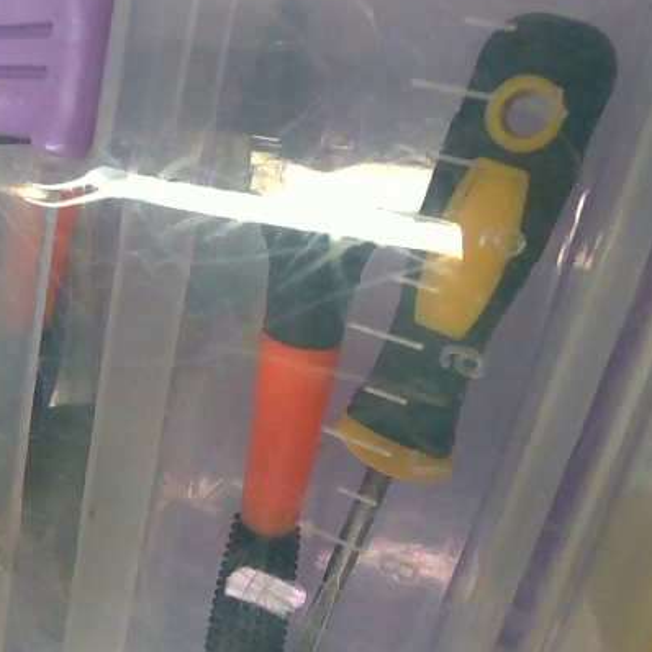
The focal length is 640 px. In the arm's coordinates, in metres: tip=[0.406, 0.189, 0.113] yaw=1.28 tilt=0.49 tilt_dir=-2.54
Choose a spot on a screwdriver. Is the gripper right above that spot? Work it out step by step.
Screwdriver: at (507, 169)
Spot straight below the gripper: (281, 531)
Offset right in the image ≈ 0.028 m
Offset up in the image ≈ 0.051 m
Image right, in the arm's axes = (cos(yaw), sin(yaw)) = (cos(1.28), sin(1.28)) = (0.287, 0.958)
Image up, in the arm's axes = (-sin(yaw), cos(yaw)) = (-0.958, 0.287)
Move = offset right · image right + offset up · image up = 0.028 · (0.287, 0.958) + 0.051 · (-0.958, 0.287) = (-0.041, 0.041) m
Target = tip + move = (0.406, 0.189) + (-0.041, 0.041) = (0.365, 0.230) m
Length of the move = √((-0.041)² + 0.041²) = 0.058 m
Lined up (within 0.02 m)? 0.058 ≥ 0.02, so no
